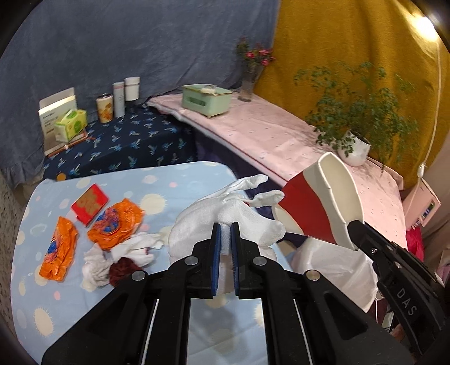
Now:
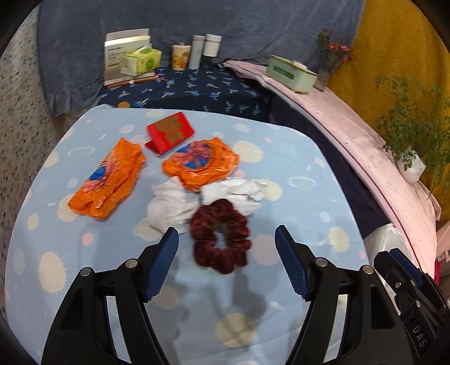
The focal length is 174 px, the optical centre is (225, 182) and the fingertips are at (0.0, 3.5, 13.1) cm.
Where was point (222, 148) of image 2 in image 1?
[125, 211]
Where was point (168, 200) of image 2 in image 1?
[92, 263]
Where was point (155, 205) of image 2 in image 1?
[86, 268]
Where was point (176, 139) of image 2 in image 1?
[94, 210]
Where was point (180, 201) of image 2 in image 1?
[100, 262]
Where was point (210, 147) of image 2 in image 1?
[117, 212]
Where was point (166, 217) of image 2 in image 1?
[92, 275]
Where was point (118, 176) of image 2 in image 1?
[63, 248]
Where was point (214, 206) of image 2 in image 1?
[119, 263]
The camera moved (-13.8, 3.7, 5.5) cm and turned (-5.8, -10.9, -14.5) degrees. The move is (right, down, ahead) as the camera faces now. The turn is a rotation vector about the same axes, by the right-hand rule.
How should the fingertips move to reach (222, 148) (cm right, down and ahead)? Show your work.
Same point in image 1: (125, 211)
Lens distortion: too large to triangulate
Depth by eye ≈ 27.9 cm
Right of the camera = (x - centre x) * depth / focal length = (222 - 225) * 27.9 / 174 = -0.5 cm
Down from the camera = (y - centre y) * depth / focal length = (148 - 182) * 27.9 / 174 = -5.5 cm
Offset = (right, down, depth) - fingertips = (-0.5, -5.5, 27.9) - (0.0, 3.5, 13.1) = (-0.5, -9.0, 14.8) cm
Between the fingers? no
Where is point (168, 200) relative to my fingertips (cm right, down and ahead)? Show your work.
Same point in image 1: (92, 263)
Lens distortion: too large to triangulate
Depth by eye ≈ 19.6 cm
Right of the camera ≈ -6.7 cm
Down from the camera ≈ 2.1 cm
Offset = (right, down, depth) - fingertips = (-6.7, 2.1, 19.6) - (0.0, 3.5, 13.1) = (-6.7, -1.4, 6.5) cm
Between the fingers? no
